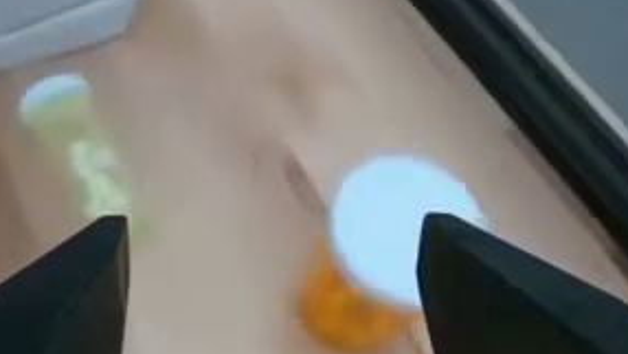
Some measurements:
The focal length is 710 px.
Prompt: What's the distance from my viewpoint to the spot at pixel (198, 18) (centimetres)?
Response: 31.5 cm.

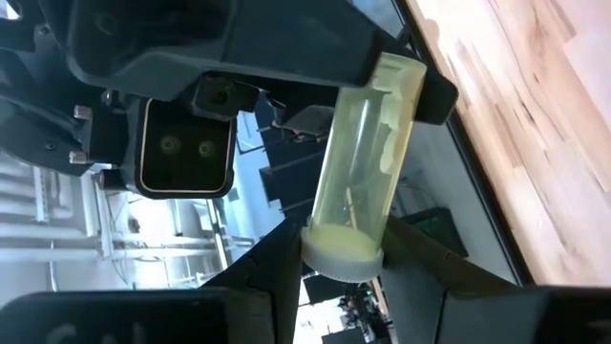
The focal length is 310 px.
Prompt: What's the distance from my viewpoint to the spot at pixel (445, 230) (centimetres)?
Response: 280.0 cm.

